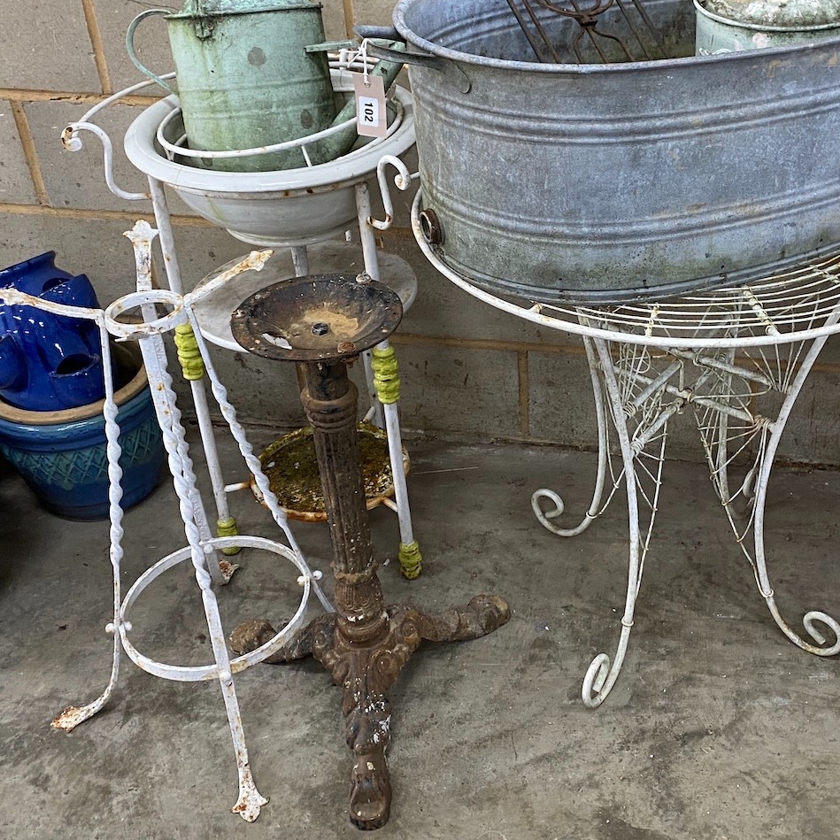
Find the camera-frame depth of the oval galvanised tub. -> 1.62 metres
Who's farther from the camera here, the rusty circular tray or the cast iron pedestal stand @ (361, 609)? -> the rusty circular tray
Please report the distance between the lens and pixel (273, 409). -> 2.79 metres
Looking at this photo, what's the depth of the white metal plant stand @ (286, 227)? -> 2.05 metres
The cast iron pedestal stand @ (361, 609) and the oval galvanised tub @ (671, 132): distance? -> 0.88 metres
